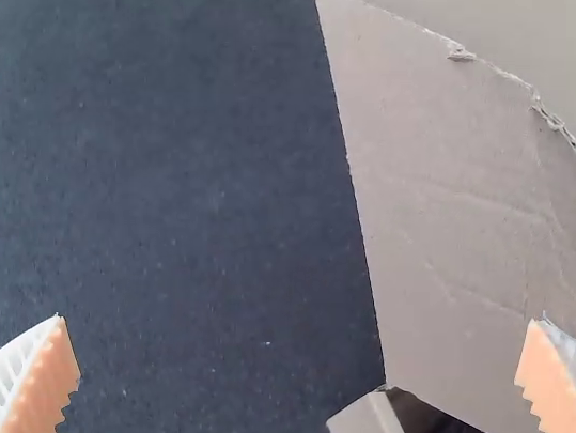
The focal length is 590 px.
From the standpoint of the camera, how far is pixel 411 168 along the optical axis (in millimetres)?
163

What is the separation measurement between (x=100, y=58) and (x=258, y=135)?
0.115 m

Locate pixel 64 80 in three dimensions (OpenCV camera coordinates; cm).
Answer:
(-13.7, -8.4, 32.9)

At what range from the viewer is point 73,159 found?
0.305 metres

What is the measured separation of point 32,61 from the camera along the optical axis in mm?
335

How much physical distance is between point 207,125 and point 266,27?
88 mm

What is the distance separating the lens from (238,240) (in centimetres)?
29.6

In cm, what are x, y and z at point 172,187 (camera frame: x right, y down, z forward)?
(-6.0, -1.5, 30.5)

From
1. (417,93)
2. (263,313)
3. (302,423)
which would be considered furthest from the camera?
(263,313)

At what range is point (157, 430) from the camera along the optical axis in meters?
0.248

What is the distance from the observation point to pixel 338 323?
28.2 cm

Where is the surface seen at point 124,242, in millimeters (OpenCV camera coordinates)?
(-82, 12, 287)

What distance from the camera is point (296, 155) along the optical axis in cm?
32.2

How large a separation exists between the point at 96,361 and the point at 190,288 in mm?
60

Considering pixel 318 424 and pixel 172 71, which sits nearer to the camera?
pixel 318 424

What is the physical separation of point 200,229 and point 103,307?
0.209ft

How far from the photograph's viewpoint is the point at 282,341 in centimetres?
27.5

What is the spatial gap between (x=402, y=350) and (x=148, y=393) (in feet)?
0.431

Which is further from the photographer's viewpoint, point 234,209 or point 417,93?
point 234,209

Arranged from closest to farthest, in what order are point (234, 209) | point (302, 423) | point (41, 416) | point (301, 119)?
point (41, 416), point (302, 423), point (234, 209), point (301, 119)

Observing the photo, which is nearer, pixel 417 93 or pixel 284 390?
pixel 417 93

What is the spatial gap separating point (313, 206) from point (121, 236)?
0.331ft

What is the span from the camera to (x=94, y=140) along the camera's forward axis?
0.312m
